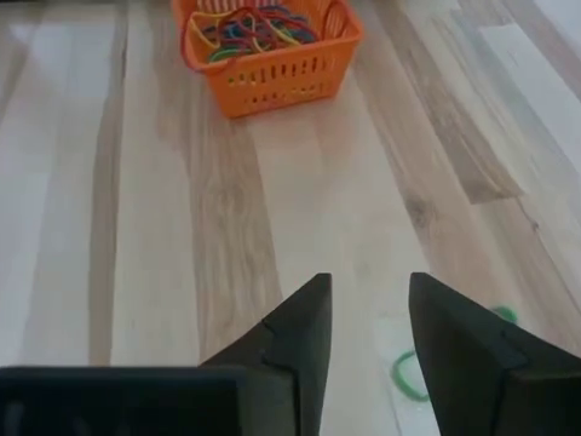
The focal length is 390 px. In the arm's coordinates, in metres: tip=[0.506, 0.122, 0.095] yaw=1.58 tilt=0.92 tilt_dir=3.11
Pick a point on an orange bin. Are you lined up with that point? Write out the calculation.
Orange bin: pixel (275, 79)
Spot straight below the gripper: (344, 369)
Gap right in the picture ≈ -0.048 m
Gap up in the picture ≈ 0.178 m
Picture right, in the arm's axes = (cos(yaw), sin(yaw)) = (cos(1.58), sin(1.58)) = (-0.009, 1.000)
Picture up, in the arm's axes = (-sin(yaw), cos(yaw)) = (-1.000, -0.009)
Move = gap right · picture right + gap up · picture up = -0.048 · (-0.009, 1.000) + 0.178 · (-1.000, -0.009) = (-0.178, -0.050) m
New position = tip + move = (0.506, 0.122) + (-0.178, -0.050) = (0.328, 0.072) m
Length of the move = √((-0.178)² + (-0.050)²) = 0.185 m
Lined up (within 0.02 m)? 0.185 ≥ 0.02, so no
